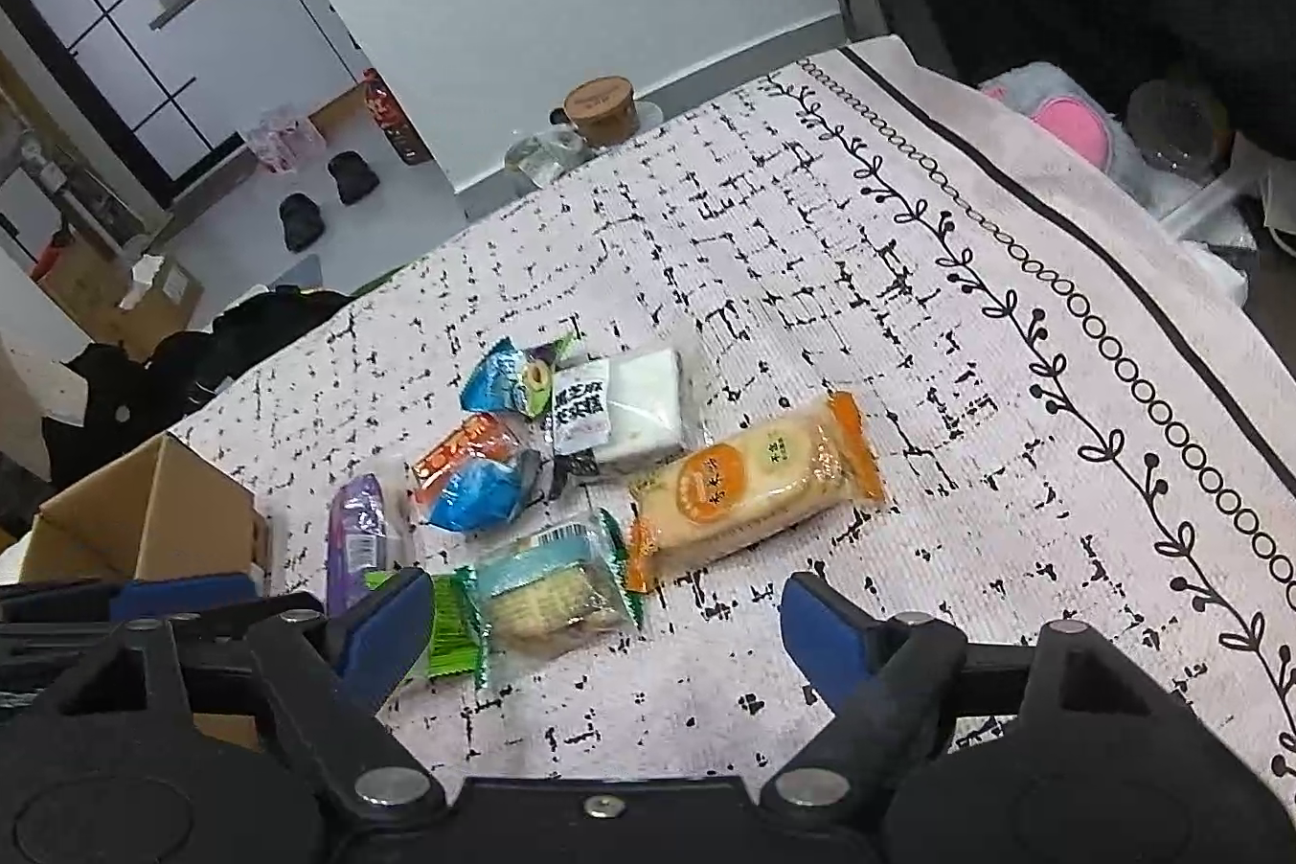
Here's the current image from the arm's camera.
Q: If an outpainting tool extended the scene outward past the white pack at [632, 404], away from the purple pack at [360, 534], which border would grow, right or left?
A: right
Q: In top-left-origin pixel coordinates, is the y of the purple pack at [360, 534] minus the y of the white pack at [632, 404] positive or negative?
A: positive
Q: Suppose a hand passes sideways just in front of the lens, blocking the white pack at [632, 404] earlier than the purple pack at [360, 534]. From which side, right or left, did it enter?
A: right
